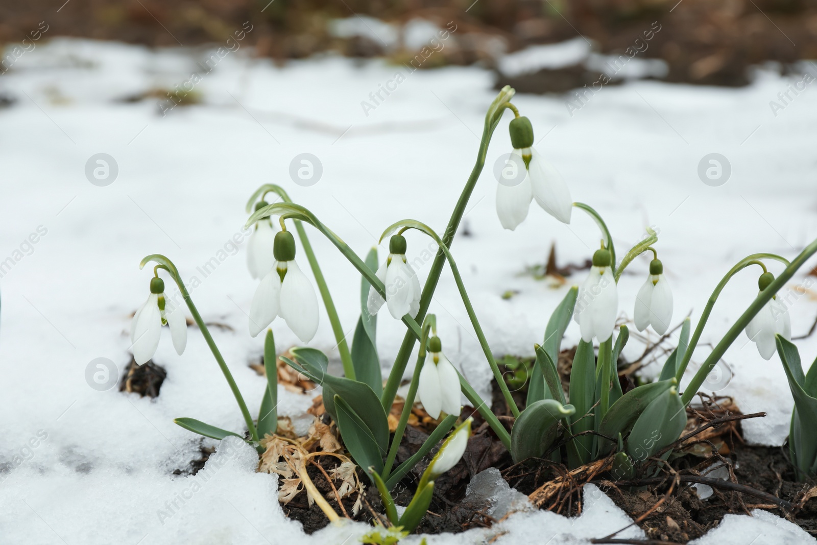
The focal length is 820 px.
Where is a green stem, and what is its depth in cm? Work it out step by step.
Position in the image: (448, 240)
Edges: (384, 404), (506, 86)
Apparent span = sqrt((506 - 384)**2 + (404 - 86)**2) = 341 px
Actual span ~ 10.5 cm
Depth = focal length * actual span / apparent span = 820 * 10.5 / 341 = 25.2 cm
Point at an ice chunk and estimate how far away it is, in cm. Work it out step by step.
Position in the image: (497, 494)
Edges: (472, 479), (532, 508)
Apparent span = sqrt((532 - 472)**2 + (508 - 479)**2) = 67 px
Actual span ~ 2.3 cm
Depth = focal length * actual span / apparent span = 820 * 2.3 / 67 = 28.1 cm
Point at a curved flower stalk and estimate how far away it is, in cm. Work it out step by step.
Position in the image: (314, 272)
Edges: (265, 184), (354, 377)
Apparent span = sqrt((354 - 265)**2 + (377 - 184)**2) = 213 px
Actual span ~ 7.7 cm
Depth = focal length * actual span / apparent span = 820 * 7.7 / 213 = 29.6 cm
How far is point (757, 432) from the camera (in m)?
0.312
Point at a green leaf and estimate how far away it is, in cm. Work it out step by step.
Position in the image: (367, 337)
Edges: (373, 247), (378, 396)
Apparent span = sqrt((378 - 373)**2 + (396 - 247)**2) = 149 px
Actual span ~ 5.4 cm
Depth = focal length * actual span / apparent span = 820 * 5.4 / 149 = 29.7 cm
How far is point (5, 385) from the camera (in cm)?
33.0
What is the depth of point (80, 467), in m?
0.298
